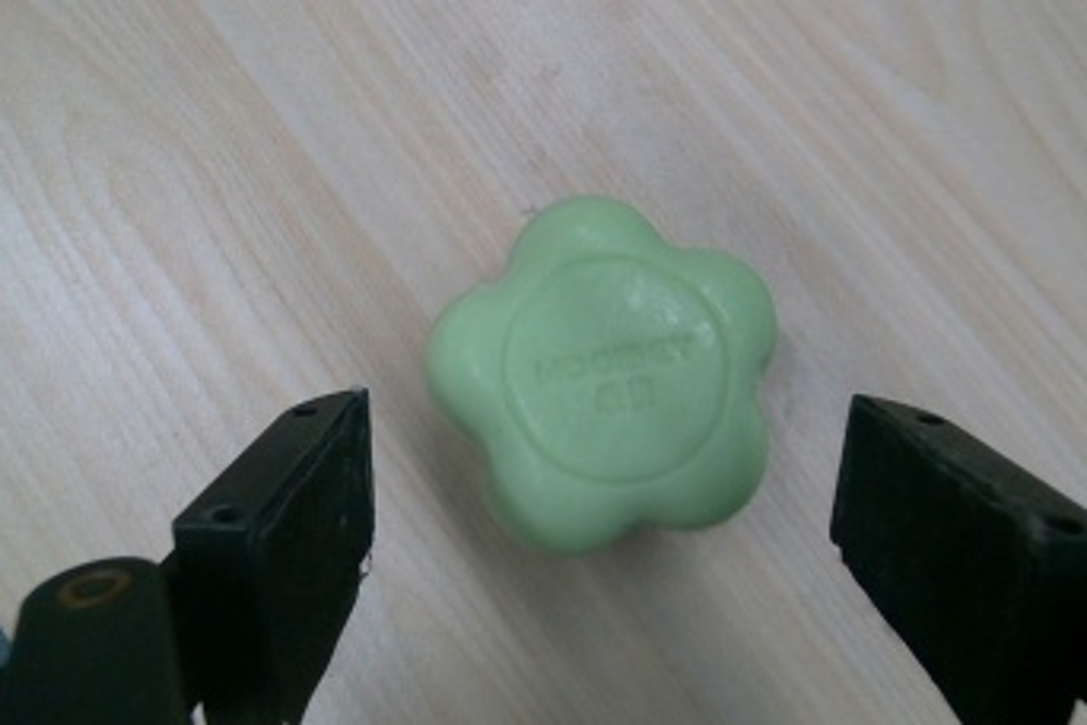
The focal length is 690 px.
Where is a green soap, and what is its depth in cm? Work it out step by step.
Position in the image: (599, 357)
Opposite edges: (440, 404), (773, 334)
Apparent span = √((773 - 440)² + (404 - 334)²) = 340 px
True span ≈ 6.0 cm
Distance = focal length × true span / apparent span = 690 × 6.0 / 340 = 12.2 cm
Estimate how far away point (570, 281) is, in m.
0.119
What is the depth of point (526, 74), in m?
0.158
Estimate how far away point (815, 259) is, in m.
0.158
